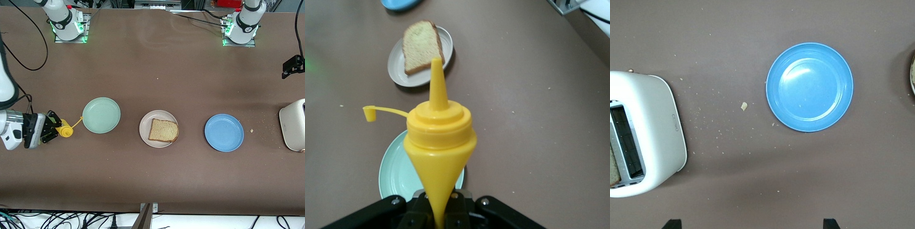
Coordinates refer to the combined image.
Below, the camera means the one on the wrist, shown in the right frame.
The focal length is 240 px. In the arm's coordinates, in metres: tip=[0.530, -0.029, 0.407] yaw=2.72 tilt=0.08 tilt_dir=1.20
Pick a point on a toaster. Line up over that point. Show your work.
Toaster: pixel (649, 128)
Spot straight below the gripper: (763, 130)
Error right in the image ≈ -0.196 m
Error up in the image ≈ 0.032 m
Image right, in the arm's axes = (cos(yaw), sin(yaw)) = (cos(2.72), sin(2.72)) = (-0.912, 0.409)
Image up, in the arm's axes = (-sin(yaw), cos(yaw)) = (-0.409, -0.912)
Move = error right × image right + error up × image up = -0.196 × (-0.912, 0.409) + 0.032 × (-0.409, -0.912) = (0.166, -0.109) m
Goal = tip + move = (0.530, -0.029) + (0.166, -0.109) = (0.696, -0.138) m
Distance to move = √(0.166² + (-0.109)²) = 0.199 m
Lined up already (within 0.02 m)? 0.199 ≥ 0.02, so no
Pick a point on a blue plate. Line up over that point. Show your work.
Blue plate: pixel (810, 86)
Spot straight below the gripper: (763, 130)
Error right in the image ≈ 0.112 m
Error up in the image ≈ 0.100 m
Image right, in the arm's axes = (cos(yaw), sin(yaw)) = (cos(2.72), sin(2.72)) = (-0.912, 0.409)
Image up, in the arm's axes = (-sin(yaw), cos(yaw)) = (-0.409, -0.912)
Move = error right × image right + error up × image up = 0.112 × (-0.912, 0.409) + 0.100 × (-0.409, -0.912) = (-0.143, -0.045) m
Goal = tip + move = (0.530, -0.029) + (-0.143, -0.045) = (0.387, -0.074) m
Distance to move = √((-0.143)² + (-0.045)²) = 0.150 m
Lined up already (within 0.02 m)? 0.150 ≥ 0.02, so no
